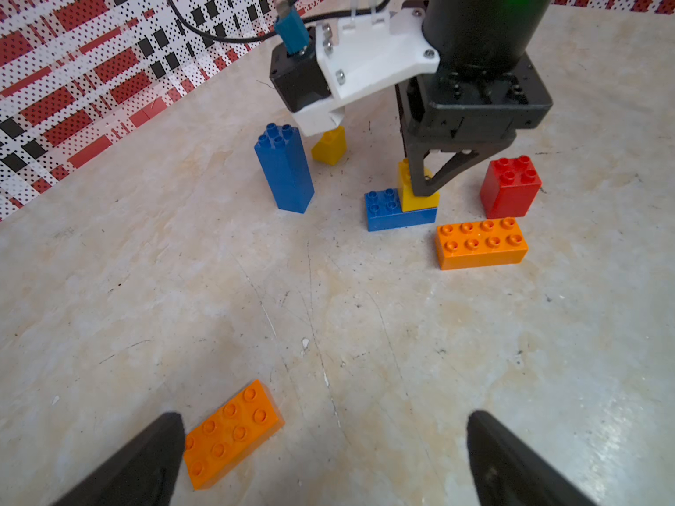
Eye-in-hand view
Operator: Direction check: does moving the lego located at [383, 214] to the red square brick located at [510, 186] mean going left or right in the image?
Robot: right
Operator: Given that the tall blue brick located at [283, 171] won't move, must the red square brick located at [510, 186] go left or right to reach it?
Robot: left
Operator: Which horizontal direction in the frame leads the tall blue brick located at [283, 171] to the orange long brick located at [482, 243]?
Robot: right
